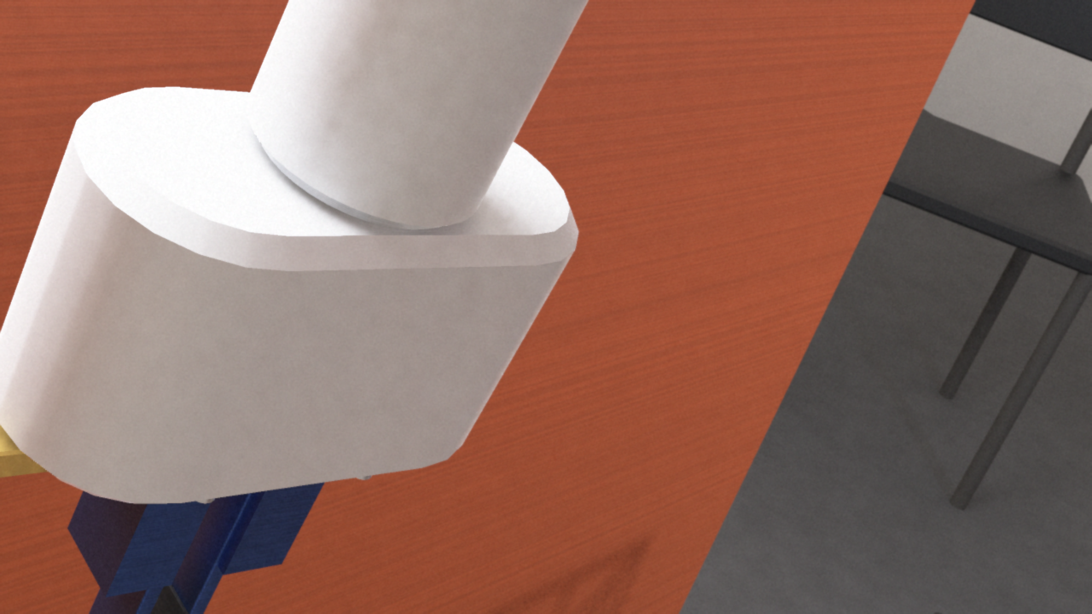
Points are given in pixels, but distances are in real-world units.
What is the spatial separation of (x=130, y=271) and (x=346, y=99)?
40 mm

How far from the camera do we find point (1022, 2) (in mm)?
2442

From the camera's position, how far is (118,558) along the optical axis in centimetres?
27.5

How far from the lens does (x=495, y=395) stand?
1.902ft

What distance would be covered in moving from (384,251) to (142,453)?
49 millimetres

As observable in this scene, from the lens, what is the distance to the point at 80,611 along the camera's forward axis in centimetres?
46.5

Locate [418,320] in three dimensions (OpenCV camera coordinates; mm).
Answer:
(-21, 2, 252)

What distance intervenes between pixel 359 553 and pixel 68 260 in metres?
0.358

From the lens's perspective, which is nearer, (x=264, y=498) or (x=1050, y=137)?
(x=264, y=498)

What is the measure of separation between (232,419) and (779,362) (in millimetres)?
562

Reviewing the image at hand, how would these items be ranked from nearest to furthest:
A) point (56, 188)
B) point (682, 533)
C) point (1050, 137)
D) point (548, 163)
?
point (56, 188) < point (548, 163) < point (682, 533) < point (1050, 137)

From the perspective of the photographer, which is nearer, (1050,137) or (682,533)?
(682,533)

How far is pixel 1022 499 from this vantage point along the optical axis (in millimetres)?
2489

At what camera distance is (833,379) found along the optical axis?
263.9 centimetres

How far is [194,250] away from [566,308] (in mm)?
370

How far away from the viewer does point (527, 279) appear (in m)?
0.262

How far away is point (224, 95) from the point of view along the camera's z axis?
0.250 meters

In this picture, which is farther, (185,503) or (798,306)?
(798,306)

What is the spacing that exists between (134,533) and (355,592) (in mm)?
321

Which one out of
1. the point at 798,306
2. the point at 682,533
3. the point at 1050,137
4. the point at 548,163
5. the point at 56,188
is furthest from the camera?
the point at 1050,137

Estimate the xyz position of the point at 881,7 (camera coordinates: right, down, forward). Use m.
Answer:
(0.141, -0.126, 0.640)

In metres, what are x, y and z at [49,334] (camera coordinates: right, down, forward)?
(-0.075, 0.004, 0.231)

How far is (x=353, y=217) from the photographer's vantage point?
0.238 meters
